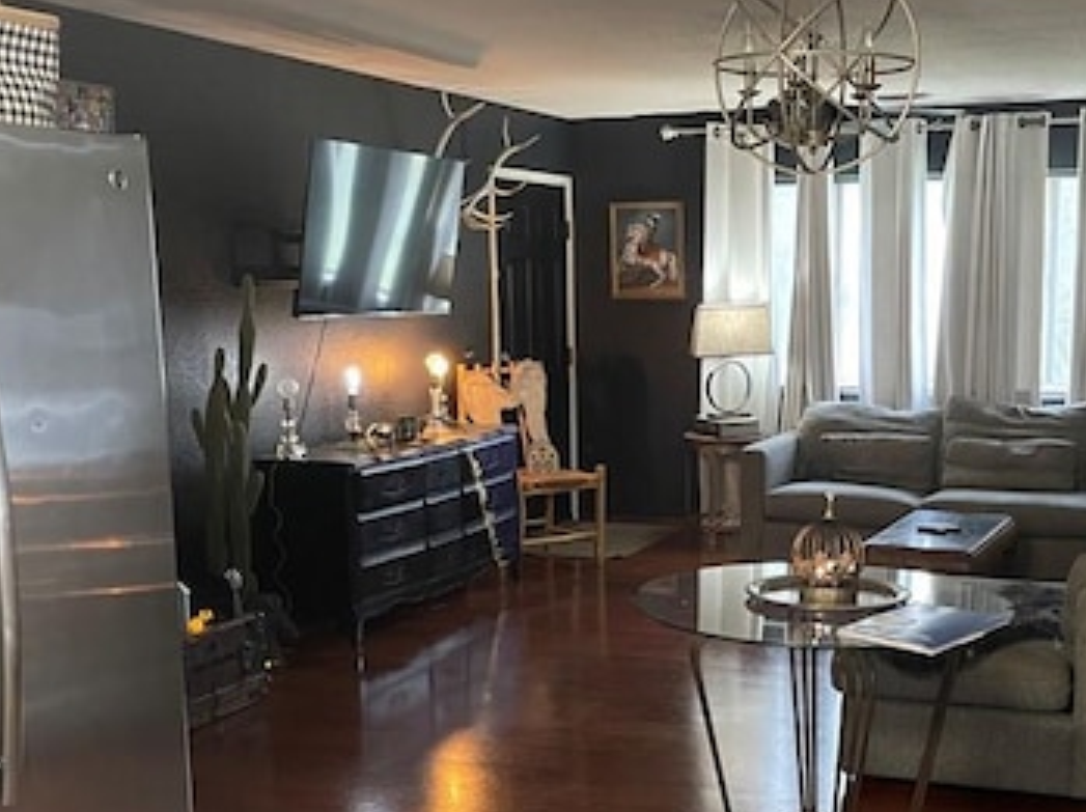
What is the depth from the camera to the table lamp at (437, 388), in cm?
710.2
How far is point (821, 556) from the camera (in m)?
3.590
